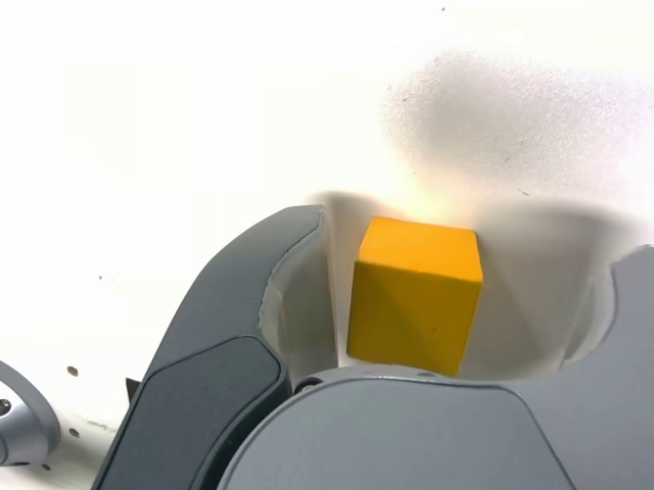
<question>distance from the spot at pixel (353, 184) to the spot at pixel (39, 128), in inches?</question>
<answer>6.0 in</answer>
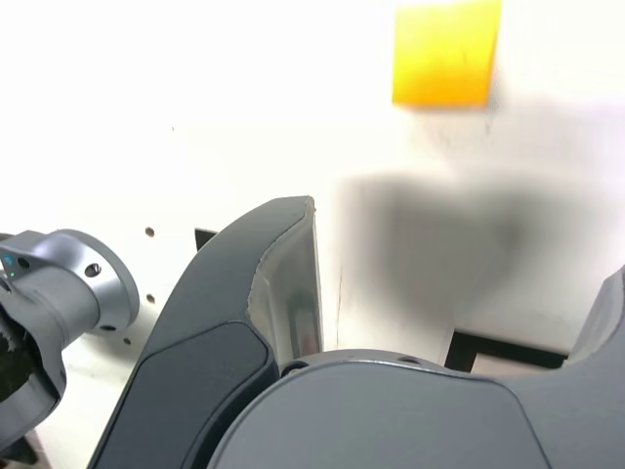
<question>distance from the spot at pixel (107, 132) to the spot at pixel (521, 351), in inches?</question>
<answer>12.5 in</answer>
